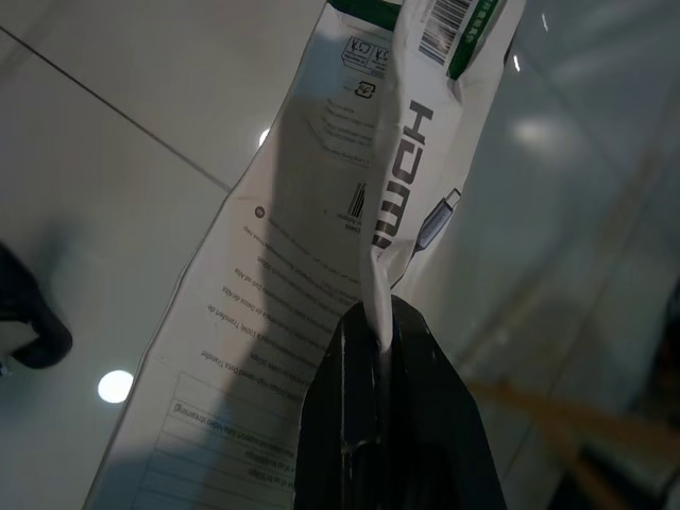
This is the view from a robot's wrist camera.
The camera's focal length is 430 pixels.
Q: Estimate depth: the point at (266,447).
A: About 106mm
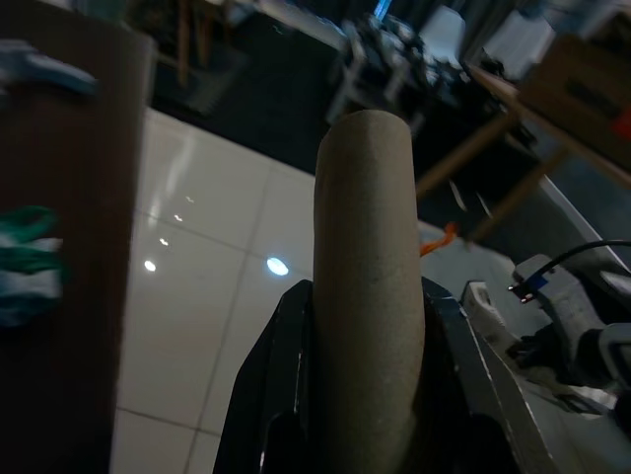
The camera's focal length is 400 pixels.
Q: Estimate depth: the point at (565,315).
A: About 355mm
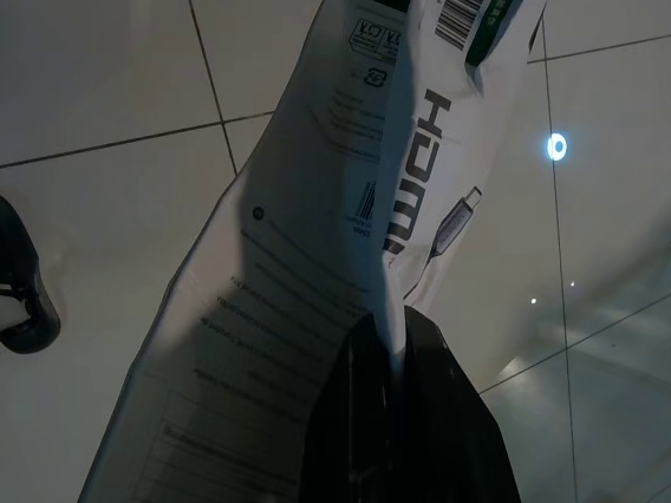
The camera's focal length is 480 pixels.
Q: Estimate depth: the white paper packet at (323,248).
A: About 120mm
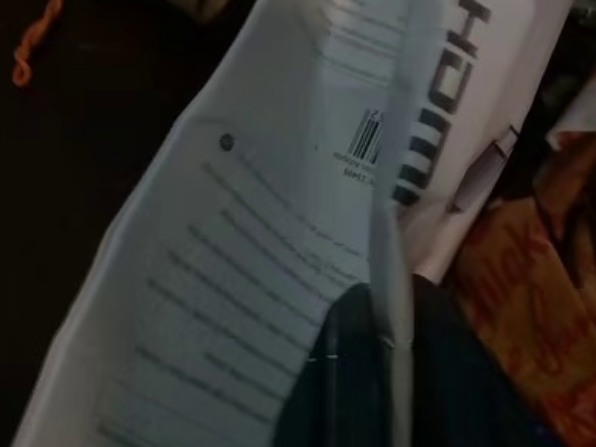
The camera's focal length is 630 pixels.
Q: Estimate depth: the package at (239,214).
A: About 120mm
